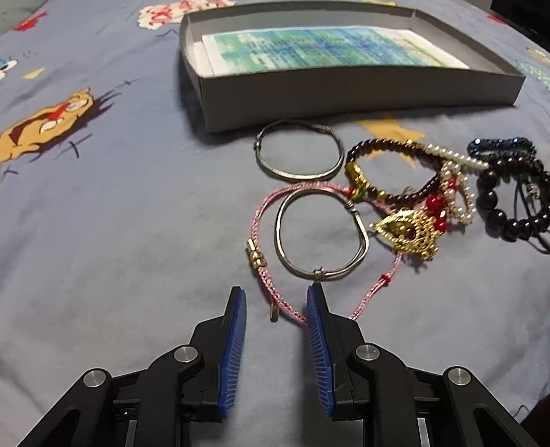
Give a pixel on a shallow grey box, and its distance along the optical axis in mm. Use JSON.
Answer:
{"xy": [353, 101], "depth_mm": 177}

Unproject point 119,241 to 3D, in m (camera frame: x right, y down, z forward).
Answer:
(-0.069, 0.008, 0.125)

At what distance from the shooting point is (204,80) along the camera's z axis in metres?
0.142

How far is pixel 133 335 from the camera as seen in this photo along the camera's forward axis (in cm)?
10.9

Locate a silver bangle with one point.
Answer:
(320, 235)

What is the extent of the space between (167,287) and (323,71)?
5.36 inches

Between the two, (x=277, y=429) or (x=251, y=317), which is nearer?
(x=277, y=429)

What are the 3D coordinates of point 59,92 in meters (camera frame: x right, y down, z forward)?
(-0.204, -0.123, 0.216)

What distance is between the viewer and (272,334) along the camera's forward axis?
0.397 ft

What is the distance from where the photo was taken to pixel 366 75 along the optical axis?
16.2cm

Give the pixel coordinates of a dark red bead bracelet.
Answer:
(397, 191)

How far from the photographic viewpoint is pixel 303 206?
0.151 metres

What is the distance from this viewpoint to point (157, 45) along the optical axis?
262mm

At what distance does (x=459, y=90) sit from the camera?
189 mm

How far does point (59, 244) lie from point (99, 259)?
25 mm

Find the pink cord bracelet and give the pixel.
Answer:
(258, 230)

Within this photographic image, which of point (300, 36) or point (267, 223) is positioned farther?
point (300, 36)

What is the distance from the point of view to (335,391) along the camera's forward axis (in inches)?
2.51

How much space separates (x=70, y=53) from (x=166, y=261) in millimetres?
333

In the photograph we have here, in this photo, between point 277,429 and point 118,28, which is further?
point 118,28

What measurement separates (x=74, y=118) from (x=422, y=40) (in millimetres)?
388
